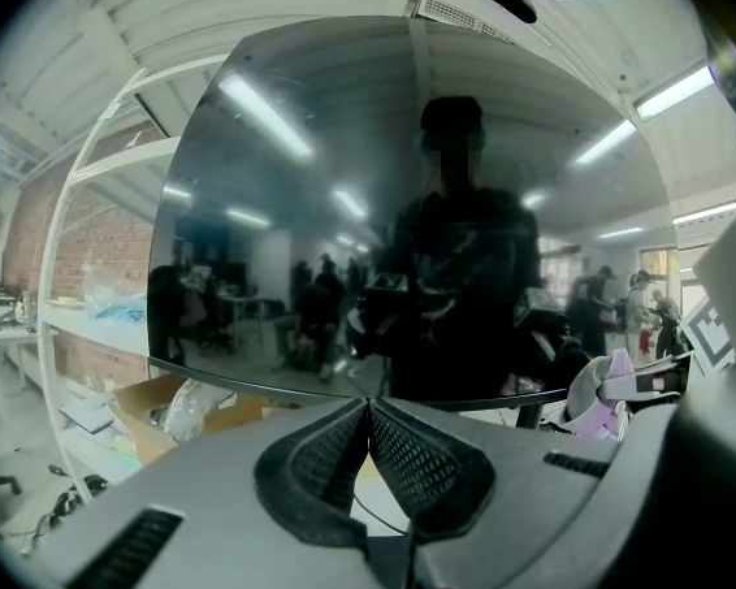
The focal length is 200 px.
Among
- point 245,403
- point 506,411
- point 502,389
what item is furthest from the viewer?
point 506,411

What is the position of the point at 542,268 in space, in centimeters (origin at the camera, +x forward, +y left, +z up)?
(19.5, -21.5, 3.4)

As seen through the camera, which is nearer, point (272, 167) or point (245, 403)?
point (272, 167)

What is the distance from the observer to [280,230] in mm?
203

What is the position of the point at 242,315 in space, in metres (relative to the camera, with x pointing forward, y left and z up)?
(0.208, 0.148, -0.024)

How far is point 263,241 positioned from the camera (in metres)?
0.204

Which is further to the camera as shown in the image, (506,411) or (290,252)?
(506,411)

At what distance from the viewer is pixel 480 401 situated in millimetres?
191

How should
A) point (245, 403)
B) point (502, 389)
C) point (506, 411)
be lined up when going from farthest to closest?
point (506, 411) → point (245, 403) → point (502, 389)

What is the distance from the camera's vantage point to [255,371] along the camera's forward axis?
20.6 centimetres

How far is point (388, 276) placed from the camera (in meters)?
0.202

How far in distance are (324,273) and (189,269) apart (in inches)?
7.41

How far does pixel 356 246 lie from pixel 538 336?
0.244 meters

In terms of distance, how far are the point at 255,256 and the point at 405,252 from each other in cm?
16.6

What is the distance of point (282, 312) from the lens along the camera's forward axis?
0.671ft

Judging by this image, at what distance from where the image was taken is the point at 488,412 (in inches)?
34.42

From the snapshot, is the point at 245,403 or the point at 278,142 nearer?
the point at 278,142

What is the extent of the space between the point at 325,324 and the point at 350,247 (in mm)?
85

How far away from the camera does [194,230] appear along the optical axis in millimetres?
204

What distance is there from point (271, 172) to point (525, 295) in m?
0.337

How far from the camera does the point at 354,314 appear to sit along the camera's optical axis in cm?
20.3

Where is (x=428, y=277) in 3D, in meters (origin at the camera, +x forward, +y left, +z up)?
(0.201, -0.063, 0.018)

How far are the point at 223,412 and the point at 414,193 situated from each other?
0.571m
